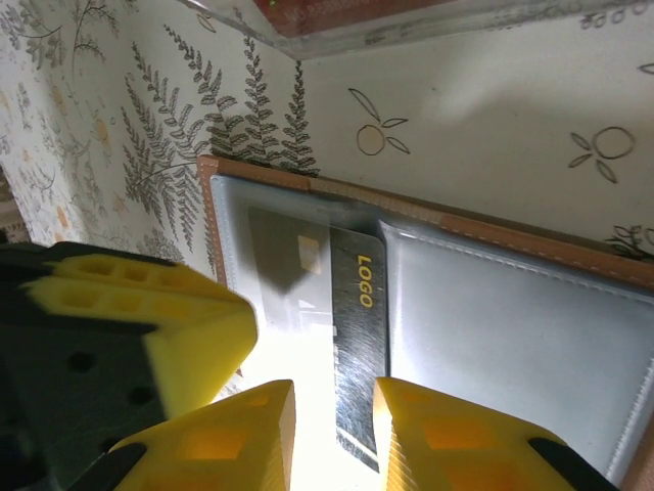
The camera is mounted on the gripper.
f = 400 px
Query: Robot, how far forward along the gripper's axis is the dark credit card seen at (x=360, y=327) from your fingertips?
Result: Something like 3.1 centimeters.
